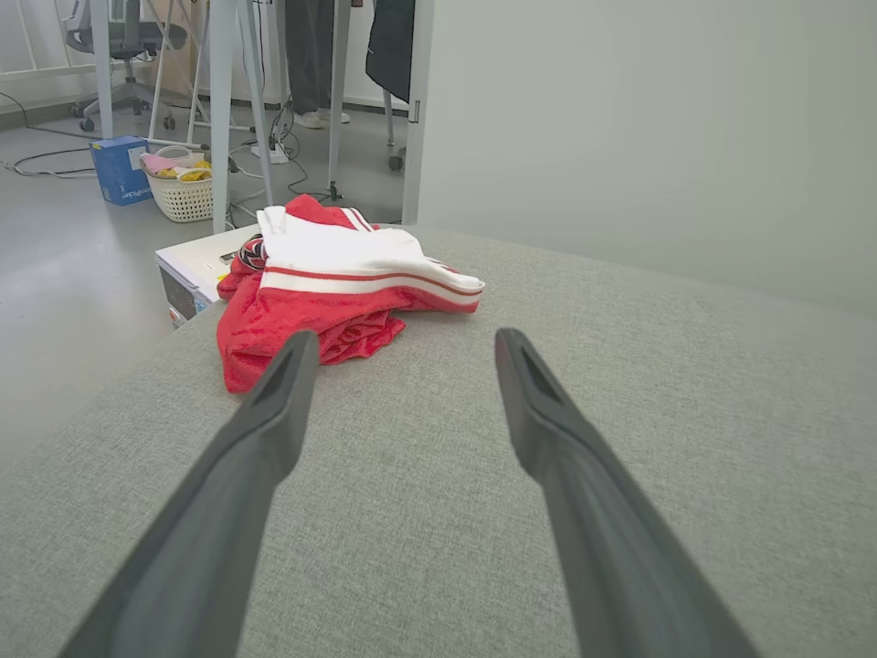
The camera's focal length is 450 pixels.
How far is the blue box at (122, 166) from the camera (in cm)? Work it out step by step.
Physical size ≈ 19.5 cm
Endpoints: (116, 137), (130, 203)
Size in the image = √((130 − 116)² + (203 − 137)²) = 67 px
Distance = focal length × physical size / size in the image = 450 × 19.5 / 67 = 131.0 cm
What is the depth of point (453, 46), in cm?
61.1
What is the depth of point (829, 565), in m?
0.189
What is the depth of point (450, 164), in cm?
69.6
